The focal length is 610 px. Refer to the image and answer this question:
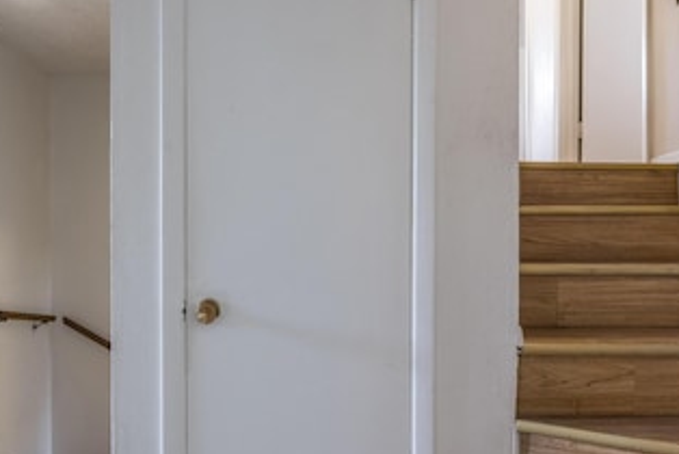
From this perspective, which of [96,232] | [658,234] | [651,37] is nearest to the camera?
[658,234]

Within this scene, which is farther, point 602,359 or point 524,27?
point 524,27

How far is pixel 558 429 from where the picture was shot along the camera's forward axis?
1.56m

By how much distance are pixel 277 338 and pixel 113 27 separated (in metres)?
0.96

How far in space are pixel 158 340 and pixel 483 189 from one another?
975mm

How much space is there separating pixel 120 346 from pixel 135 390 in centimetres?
12

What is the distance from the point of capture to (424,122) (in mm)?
1662

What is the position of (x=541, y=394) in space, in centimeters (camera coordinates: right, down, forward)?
(54, 45, 167)

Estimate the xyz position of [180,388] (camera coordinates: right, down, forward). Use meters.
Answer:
(-0.43, 0.43, 1.59)

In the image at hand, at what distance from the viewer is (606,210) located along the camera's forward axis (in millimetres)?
2149

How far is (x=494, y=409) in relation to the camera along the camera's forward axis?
5.48ft

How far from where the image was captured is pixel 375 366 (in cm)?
165

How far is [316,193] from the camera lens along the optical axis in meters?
1.64

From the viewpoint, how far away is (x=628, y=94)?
3.07 metres

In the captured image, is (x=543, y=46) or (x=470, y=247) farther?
(x=543, y=46)

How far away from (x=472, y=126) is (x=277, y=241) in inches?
24.3

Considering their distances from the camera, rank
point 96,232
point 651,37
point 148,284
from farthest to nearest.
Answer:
1. point 96,232
2. point 651,37
3. point 148,284

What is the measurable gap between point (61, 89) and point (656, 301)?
3.44m

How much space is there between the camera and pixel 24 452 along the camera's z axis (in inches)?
130

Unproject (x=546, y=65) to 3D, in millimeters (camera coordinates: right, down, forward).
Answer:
(1210, -954, 3722)

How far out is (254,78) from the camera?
1.63 m

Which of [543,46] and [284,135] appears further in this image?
[543,46]

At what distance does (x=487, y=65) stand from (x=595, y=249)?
84cm
